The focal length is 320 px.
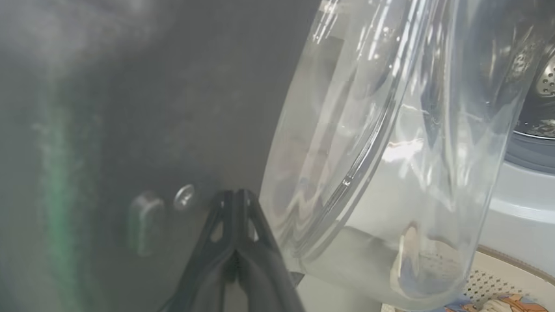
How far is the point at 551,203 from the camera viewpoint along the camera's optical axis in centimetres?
50.4

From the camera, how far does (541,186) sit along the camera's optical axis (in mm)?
493

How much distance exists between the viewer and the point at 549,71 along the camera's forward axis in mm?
427

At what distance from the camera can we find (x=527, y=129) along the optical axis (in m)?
0.473

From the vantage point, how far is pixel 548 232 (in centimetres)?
51.4

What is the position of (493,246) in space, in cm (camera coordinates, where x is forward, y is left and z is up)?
(56.4, -35.8, -15.1)

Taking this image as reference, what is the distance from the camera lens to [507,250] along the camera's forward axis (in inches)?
22.03

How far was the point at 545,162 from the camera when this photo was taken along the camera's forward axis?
47.4 cm

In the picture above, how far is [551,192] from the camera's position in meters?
0.493

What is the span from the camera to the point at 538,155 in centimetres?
47.5
